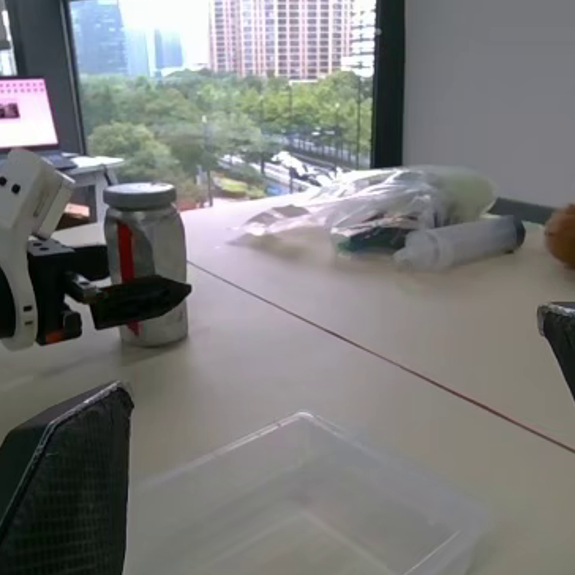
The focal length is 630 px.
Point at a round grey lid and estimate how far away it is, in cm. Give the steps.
Position in the image: (125, 195)
Edges: (105, 196), (176, 196)
Span in pixels = 176 − 105 = 71 px
Actual span ≈ 4.4 cm
Distance = focal length × actual span / span in pixels = 630 × 4.4 / 71 = 39.0 cm
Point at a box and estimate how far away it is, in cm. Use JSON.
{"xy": [294, 545], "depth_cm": 24.2}
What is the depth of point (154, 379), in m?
0.365
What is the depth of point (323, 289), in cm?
53.9
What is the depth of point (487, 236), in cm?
55.7
